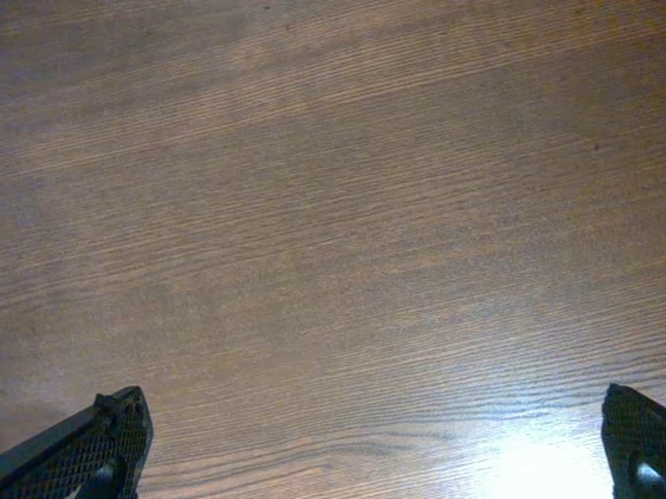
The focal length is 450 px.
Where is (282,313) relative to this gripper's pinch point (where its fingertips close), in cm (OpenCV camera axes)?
(-4.5, 1.5, 25.6)

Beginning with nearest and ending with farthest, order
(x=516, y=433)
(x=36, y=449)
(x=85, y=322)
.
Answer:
(x=36, y=449)
(x=516, y=433)
(x=85, y=322)

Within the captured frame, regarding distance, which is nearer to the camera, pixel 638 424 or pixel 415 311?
pixel 638 424

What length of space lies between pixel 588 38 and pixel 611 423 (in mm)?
362

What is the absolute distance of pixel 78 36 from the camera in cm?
37.2

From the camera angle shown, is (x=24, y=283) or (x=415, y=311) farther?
(x=24, y=283)

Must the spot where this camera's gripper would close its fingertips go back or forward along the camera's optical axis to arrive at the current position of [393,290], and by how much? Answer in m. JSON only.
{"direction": "forward", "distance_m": 0.250}

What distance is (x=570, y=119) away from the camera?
13.43 inches

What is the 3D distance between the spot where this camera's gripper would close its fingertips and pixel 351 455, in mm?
276

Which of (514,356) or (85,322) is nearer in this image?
(514,356)

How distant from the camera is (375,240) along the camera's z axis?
0.35 m

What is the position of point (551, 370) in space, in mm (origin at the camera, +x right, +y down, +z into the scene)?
(168, 93, 333)

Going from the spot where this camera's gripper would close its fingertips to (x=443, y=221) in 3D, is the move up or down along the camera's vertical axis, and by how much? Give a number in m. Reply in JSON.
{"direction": "up", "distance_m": 0.057}

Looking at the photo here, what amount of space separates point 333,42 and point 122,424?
0.34 meters

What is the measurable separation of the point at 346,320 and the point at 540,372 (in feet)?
0.51

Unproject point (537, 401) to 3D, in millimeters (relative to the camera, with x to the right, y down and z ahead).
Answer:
(157, 117, 333)

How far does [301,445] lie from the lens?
1.131 feet

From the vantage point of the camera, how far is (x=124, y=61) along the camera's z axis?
1.208 feet

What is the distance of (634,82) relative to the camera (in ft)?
1.11

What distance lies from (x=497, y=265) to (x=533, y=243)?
3.3cm

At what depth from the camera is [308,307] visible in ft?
1.15

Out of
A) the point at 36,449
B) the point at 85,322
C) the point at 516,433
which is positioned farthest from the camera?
the point at 85,322

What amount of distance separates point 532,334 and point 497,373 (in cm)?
4.0

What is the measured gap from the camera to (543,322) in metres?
0.34

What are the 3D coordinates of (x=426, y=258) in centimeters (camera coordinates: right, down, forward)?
(7.3, 0.7, 34.4)

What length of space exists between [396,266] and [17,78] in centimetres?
33.6

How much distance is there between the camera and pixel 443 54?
1.151 feet
